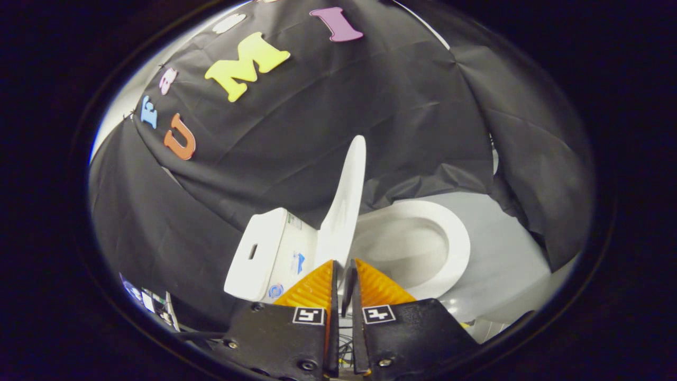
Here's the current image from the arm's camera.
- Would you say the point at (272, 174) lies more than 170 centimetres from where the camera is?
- No.
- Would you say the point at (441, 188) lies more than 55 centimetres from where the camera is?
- Yes.
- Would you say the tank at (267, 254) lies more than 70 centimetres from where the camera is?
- No.
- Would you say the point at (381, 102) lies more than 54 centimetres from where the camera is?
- Yes.
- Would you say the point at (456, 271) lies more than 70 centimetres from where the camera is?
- No.
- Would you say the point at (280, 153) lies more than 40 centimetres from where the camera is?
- Yes.
